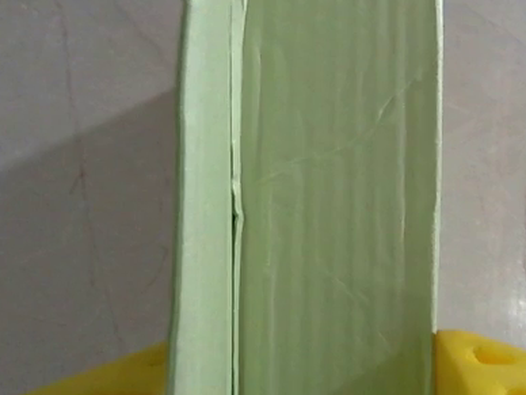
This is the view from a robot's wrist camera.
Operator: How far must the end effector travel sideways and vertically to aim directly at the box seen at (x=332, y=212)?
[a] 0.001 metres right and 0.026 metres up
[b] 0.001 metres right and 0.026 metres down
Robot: [a]
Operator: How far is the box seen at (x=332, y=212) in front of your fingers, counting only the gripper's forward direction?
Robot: 0.007 metres.
